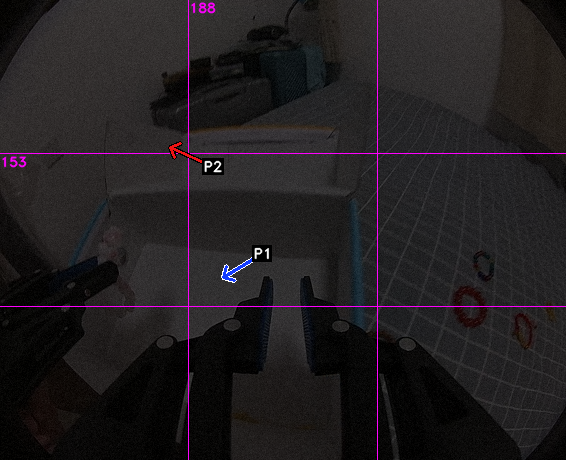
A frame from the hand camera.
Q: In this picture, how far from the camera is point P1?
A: It's 11 inches away.
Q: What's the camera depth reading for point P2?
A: It's about 15 inches away.
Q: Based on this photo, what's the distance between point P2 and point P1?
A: About 12 inches apart.
